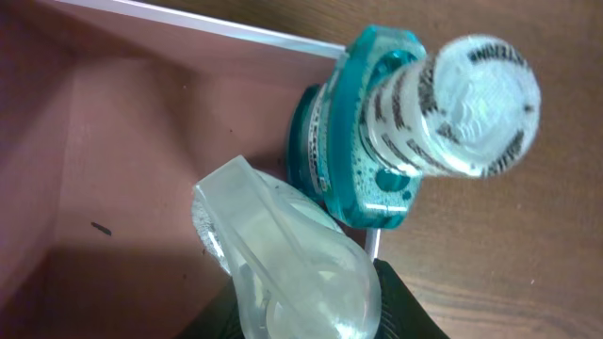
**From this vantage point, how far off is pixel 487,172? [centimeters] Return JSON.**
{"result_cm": 6.8}

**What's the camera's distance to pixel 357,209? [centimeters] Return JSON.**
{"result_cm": 10.9}

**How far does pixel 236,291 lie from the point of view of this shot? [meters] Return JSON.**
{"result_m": 0.074}

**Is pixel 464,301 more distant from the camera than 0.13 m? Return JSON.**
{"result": true}

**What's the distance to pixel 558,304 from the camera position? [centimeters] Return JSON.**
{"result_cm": 28.7}

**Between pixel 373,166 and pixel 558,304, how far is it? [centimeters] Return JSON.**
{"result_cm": 31.4}

